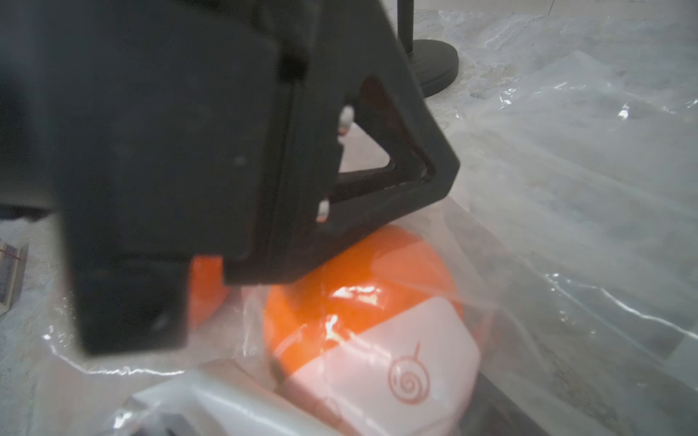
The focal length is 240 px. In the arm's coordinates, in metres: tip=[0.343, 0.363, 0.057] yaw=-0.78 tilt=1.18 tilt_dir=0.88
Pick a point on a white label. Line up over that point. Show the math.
White label: pixel (415, 389)
Spot straight below the gripper: (342, 366)
Gap right in the image ≈ 0.025 m
Gap up in the image ≈ -0.011 m
Image right, in the arm's axes = (cos(yaw), sin(yaw)) = (cos(-0.78), sin(-0.78)) = (0.711, -0.703)
Image up, in the arm's axes = (-sin(yaw), cos(yaw)) = (0.703, 0.711)
Move = gap right × image right + gap up × image up = 0.025 × (0.711, -0.703) + (-0.011) × (0.703, 0.711) = (0.010, -0.025) m
Goal = tip + move = (0.343, 0.363) + (0.010, -0.025) = (0.353, 0.338) m
Distance to move = √(0.010² + (-0.025)²) = 0.027 m
Already lined up (within 0.02 m)? 0.027 ≥ 0.02, so no
